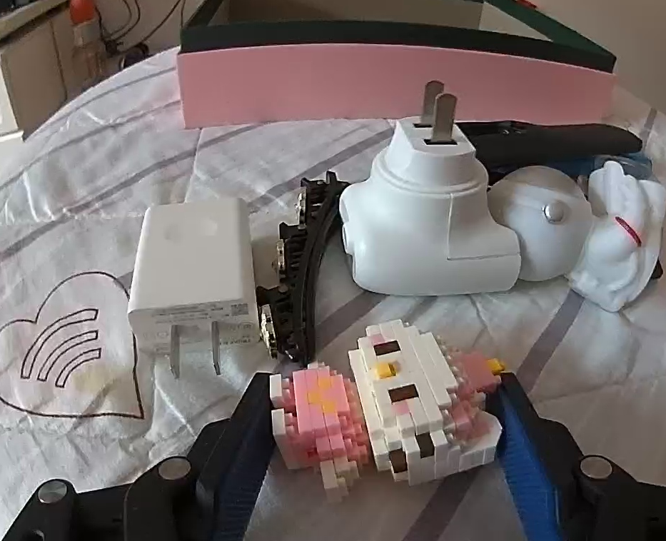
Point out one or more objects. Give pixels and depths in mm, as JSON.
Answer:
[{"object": "pink box", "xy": [391, 100], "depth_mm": 241}]

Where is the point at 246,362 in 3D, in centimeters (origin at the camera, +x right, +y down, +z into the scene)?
(-2.6, 2.7, 12.7)

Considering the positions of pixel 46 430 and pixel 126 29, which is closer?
pixel 46 430

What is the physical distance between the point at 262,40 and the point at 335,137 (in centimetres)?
6.7

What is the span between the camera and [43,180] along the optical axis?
193 millimetres

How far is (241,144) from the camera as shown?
0.22m

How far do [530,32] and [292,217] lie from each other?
1.010 ft

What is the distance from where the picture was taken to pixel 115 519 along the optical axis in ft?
0.22

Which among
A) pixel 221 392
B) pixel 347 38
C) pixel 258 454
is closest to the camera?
pixel 258 454

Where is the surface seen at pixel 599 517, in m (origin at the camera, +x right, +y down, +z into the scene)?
(0.044, 0.042, 0.056)

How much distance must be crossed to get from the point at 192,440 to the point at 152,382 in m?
0.02

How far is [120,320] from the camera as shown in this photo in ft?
0.45

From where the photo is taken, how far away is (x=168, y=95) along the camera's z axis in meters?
0.27

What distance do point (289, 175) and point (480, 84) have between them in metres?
0.13

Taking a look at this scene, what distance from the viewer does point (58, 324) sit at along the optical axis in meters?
0.13

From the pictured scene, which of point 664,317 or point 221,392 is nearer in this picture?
point 221,392

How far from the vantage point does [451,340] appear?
13.5cm

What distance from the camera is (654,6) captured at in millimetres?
1136
